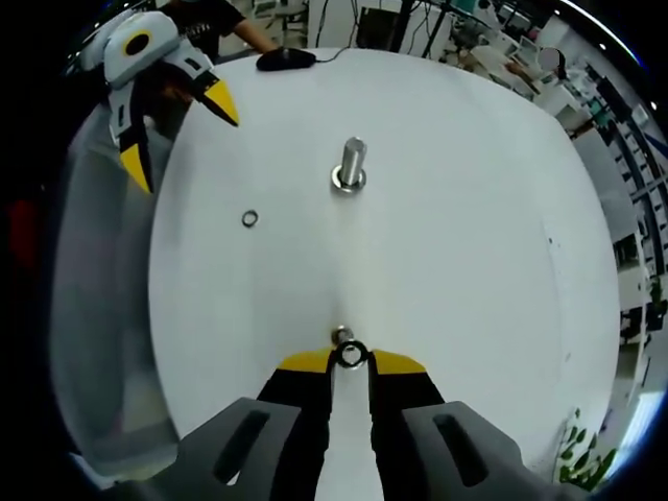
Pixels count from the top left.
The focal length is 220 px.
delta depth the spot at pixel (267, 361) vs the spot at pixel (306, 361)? 91 mm
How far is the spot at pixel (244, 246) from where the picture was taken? 204 mm
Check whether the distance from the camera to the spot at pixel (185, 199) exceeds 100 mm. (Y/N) Y
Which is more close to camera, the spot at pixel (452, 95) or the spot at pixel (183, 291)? the spot at pixel (183, 291)
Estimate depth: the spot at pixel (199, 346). 174 mm
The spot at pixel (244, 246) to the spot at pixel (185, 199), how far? 108 mm
